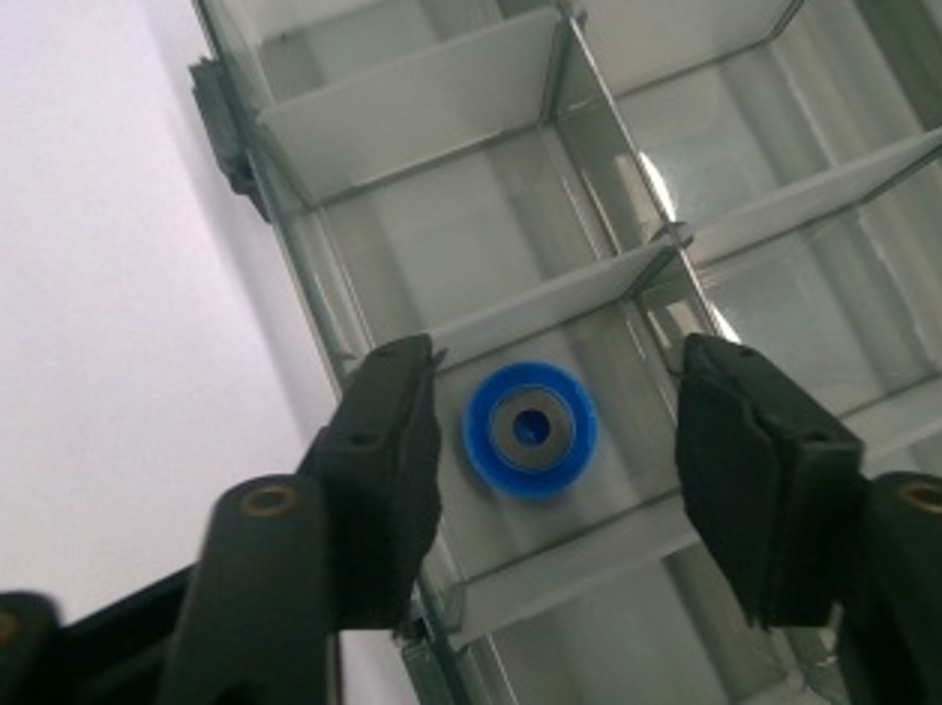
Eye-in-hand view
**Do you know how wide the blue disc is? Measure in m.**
0.029 meters.

